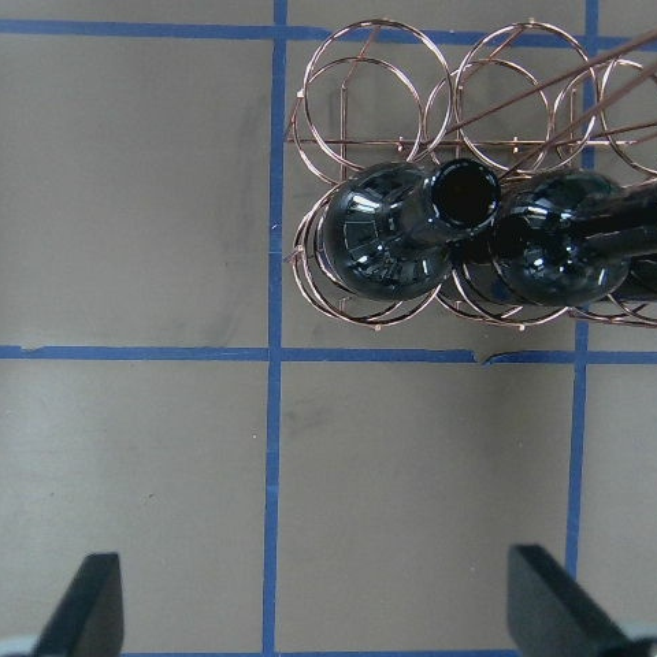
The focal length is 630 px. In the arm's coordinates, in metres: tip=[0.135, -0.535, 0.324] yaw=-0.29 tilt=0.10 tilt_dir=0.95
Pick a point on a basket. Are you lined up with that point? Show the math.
Basket: pixel (370, 81)
Spot straight below the gripper: (267, 404)
Gap right in the picture ≈ 0.081 m
Gap up in the picture ≈ 0.241 m
Picture right, in the arm's axes = (cos(yaw), sin(yaw)) = (cos(-0.29), sin(-0.29)) = (0.958, -0.286)
Picture up, in the arm's axes = (-sin(yaw), cos(yaw)) = (0.286, 0.958)
Move = gap right × picture right + gap up × picture up = 0.081 × (0.958, -0.286) + 0.241 × (0.286, 0.958) = (0.147, 0.208) m
New position = tip + move = (0.135, -0.535) + (0.147, 0.208) = (0.282, -0.327) m
Distance to move = √(0.147² + 0.208²) = 0.255 m
Lined up (within 0.02 m)? 0.255 ≥ 0.02, so no
